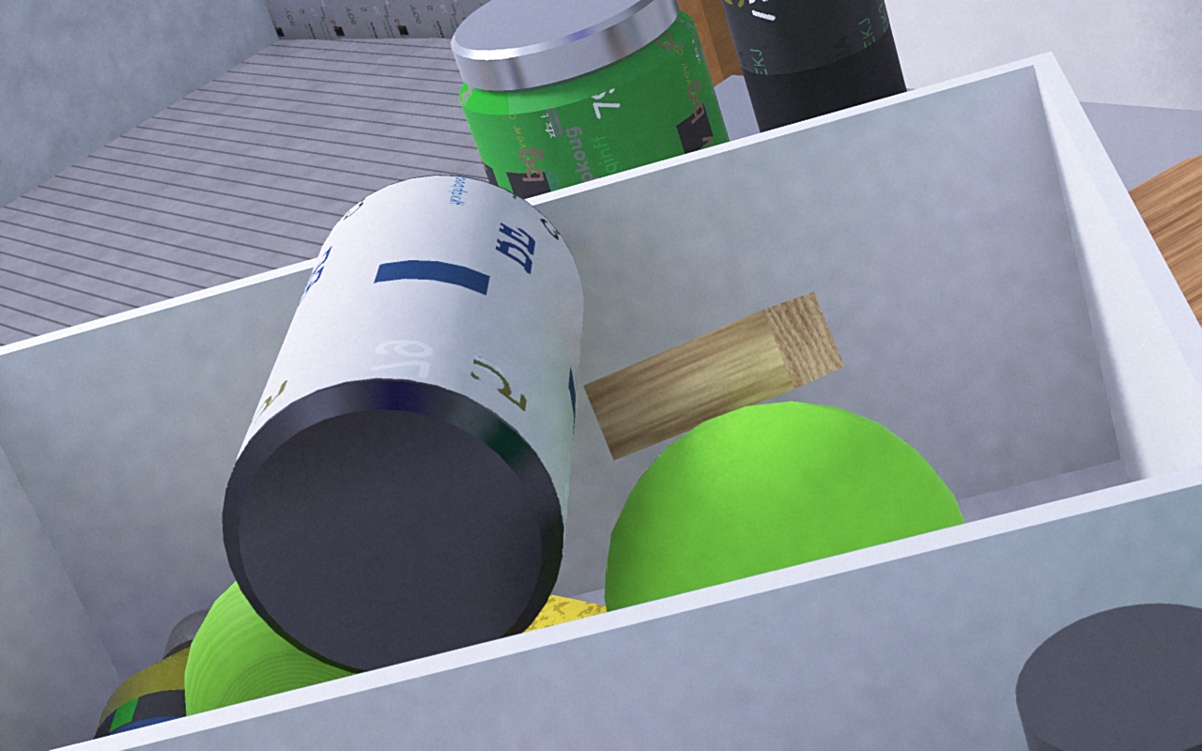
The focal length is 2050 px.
| which nearer the spot at pixel <593, 190> or the can seen at <414, 432> | the can seen at <414, 432> |
| which nearer the spot at pixel <811, 427> or the spot at pixel <580, 170> | the spot at pixel <811, 427> |
| which nearer the spot at pixel <559, 100> or the block seen at <714, 375> | the block seen at <714, 375> |
| which nearer the spot at pixel <701, 659> or the spot at pixel <313, 106> | the spot at pixel <701, 659> |
| the spot at pixel <500, 552> depth (from camera) | 39.2 centimeters |
| the block seen at <714, 375>–the can seen at <414, 432> distance | 8.2 centimeters |
